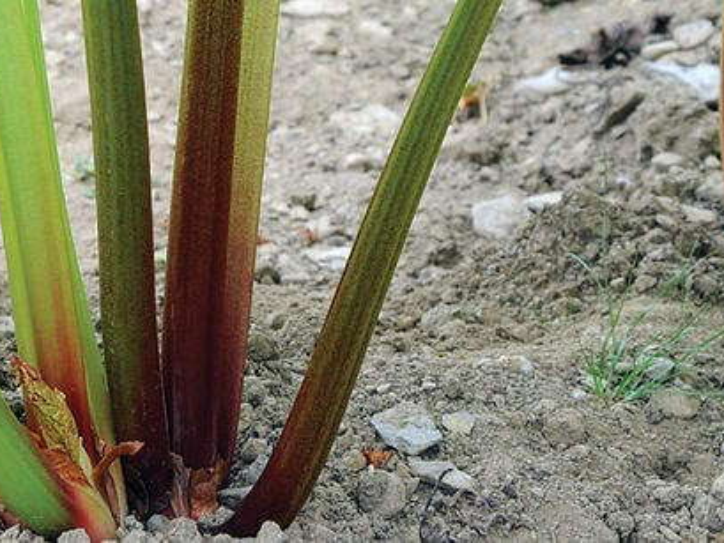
In this picture, how far from the camera is the dried plant debris near x=616, y=43 (feet)? Leave out the unit.
4.3

